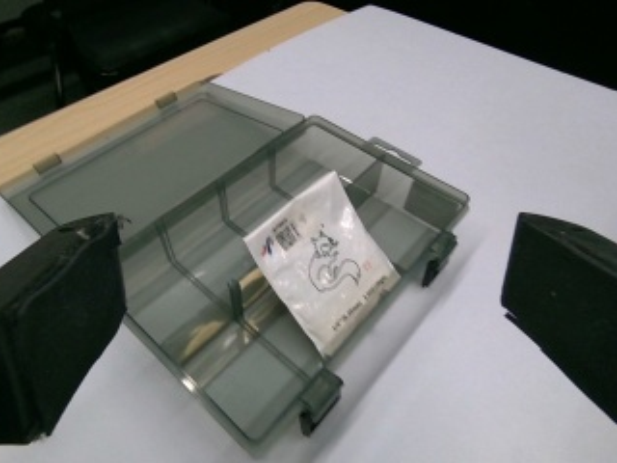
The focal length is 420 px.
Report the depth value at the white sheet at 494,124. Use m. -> 0.395
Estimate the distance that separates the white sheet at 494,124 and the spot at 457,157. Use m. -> 0.068
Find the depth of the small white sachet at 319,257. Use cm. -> 24.1
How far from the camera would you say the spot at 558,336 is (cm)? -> 8.1
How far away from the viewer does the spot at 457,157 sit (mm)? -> 360
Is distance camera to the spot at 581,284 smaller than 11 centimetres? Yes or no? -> yes
